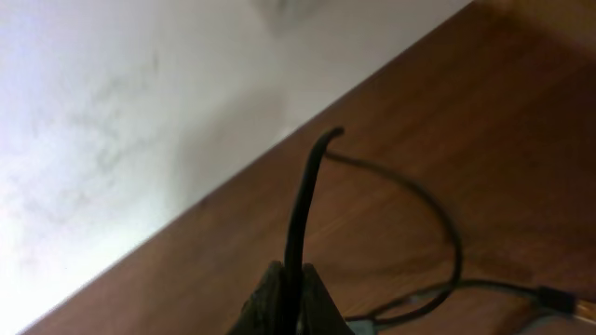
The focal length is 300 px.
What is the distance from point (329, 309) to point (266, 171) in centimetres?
33.4

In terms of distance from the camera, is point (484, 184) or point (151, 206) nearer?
point (484, 184)

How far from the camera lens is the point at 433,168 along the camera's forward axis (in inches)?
11.95

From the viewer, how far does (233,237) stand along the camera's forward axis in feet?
1.23

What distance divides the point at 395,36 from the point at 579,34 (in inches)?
6.85

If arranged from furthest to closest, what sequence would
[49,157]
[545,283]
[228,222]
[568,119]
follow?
[228,222]
[49,157]
[568,119]
[545,283]

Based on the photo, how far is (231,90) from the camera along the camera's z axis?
32.1 centimetres

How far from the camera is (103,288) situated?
436mm

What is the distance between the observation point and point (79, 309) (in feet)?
1.44

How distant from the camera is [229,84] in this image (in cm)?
31.5

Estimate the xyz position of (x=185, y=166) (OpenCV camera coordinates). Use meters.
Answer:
(-0.135, -0.001, 0.373)

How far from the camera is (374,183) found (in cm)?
32.4

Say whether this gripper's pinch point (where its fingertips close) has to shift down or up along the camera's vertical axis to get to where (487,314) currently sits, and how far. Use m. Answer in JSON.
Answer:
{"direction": "down", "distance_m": 0.082}

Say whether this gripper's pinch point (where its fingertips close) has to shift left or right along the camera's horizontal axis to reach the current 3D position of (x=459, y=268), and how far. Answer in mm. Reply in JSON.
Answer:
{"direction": "right", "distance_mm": 142}

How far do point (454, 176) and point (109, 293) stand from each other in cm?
47.2

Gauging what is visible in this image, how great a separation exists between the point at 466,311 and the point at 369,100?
0.24 metres

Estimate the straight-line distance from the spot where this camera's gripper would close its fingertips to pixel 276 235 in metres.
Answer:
0.26

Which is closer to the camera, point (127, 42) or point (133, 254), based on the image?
point (127, 42)

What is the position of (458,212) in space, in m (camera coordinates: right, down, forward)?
(0.150, 0.042, 0.277)

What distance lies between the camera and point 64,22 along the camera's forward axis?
220mm

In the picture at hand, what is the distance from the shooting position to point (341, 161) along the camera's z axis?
0.35m

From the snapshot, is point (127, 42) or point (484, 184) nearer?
point (127, 42)

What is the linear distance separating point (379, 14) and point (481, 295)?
11.40 inches

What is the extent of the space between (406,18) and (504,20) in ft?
0.36

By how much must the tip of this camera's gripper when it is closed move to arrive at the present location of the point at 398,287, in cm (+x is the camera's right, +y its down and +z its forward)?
(9.3, 7.4, 17.8)

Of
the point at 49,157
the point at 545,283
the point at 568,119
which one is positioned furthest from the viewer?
the point at 49,157

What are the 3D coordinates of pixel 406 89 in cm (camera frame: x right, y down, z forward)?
(13.1, -9.1, 35.5)
